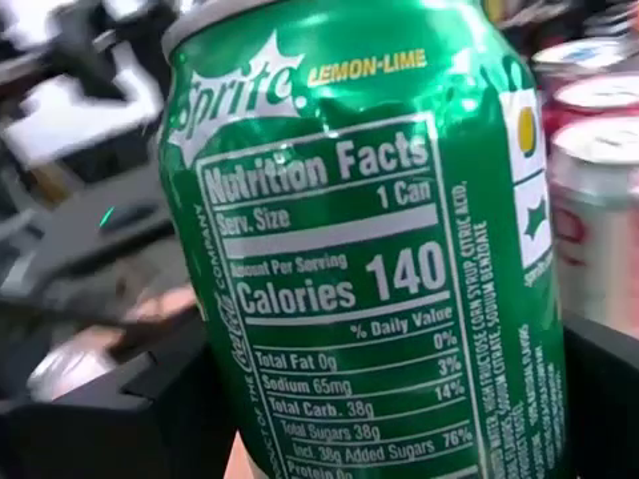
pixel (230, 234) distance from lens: 65 mm
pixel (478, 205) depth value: 60 mm
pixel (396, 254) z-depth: 60 mm
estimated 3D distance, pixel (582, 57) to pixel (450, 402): 292 mm
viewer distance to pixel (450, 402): 64 mm
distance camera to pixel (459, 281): 62 mm
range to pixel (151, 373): 68 mm
